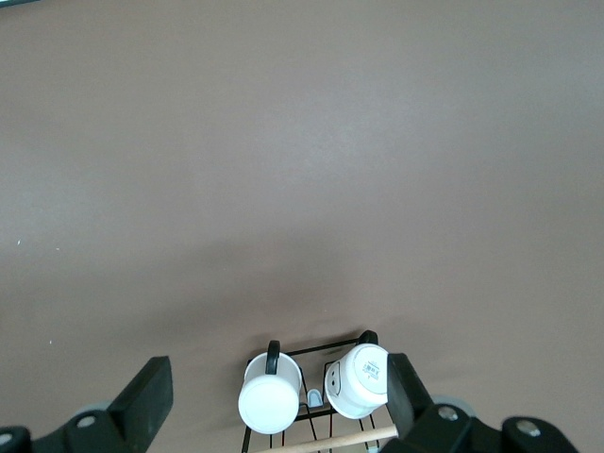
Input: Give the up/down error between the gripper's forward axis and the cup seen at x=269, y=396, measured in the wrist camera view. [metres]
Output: down 0.220
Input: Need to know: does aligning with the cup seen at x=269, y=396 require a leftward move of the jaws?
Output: Yes.
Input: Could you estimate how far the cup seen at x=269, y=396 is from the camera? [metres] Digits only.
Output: 0.517
